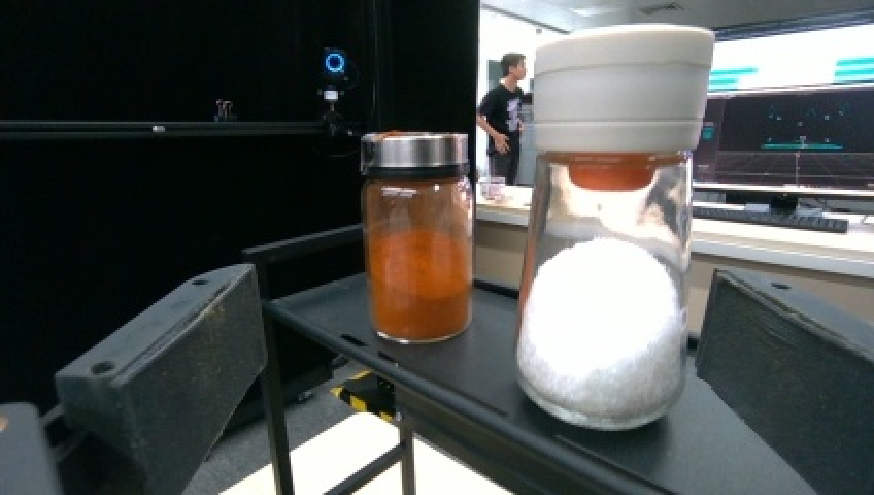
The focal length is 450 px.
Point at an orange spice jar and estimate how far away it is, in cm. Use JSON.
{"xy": [417, 238], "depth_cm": 20.3}
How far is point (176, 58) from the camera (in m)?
1.116
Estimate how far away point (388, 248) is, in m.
0.208
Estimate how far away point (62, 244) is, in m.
1.015
